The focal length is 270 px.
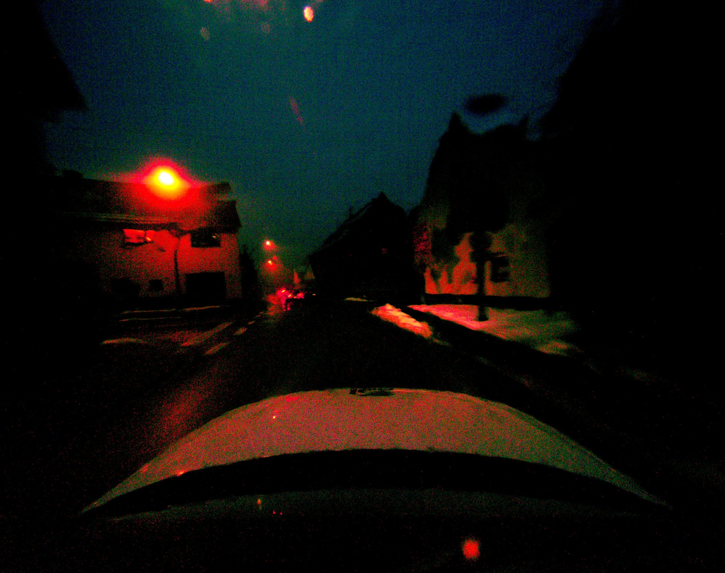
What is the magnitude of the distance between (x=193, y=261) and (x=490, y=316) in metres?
19.6

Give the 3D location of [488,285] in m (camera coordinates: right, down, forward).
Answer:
(5.87, 0.03, 13.18)

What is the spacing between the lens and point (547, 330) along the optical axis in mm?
7205

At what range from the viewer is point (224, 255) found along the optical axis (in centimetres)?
2027

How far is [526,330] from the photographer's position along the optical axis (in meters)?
7.42

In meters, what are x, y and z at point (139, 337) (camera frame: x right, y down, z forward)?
(-7.90, 1.77, 9.38)

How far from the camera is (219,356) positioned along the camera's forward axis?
6.24 m

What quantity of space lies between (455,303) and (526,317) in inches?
244

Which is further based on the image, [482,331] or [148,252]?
[148,252]

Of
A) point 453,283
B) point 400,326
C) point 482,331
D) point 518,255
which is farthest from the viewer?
point 453,283

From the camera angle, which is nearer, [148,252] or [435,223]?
[435,223]

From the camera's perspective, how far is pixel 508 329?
782 cm

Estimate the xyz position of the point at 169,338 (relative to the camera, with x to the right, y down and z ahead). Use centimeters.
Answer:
(-643, 173, 880)

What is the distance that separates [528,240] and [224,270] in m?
19.6

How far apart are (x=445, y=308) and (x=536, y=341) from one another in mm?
5758

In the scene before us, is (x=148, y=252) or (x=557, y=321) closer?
(x=557, y=321)

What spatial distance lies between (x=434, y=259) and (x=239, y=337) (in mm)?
11906

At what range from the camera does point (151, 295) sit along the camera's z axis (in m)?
18.2

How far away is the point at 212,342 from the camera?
7.97m

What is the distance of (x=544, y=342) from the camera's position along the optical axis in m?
6.12

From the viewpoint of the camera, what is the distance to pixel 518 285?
1175cm

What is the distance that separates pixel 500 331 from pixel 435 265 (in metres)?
9.34

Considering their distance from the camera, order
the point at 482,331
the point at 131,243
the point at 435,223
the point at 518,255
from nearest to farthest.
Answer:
1. the point at 482,331
2. the point at 518,255
3. the point at 435,223
4. the point at 131,243
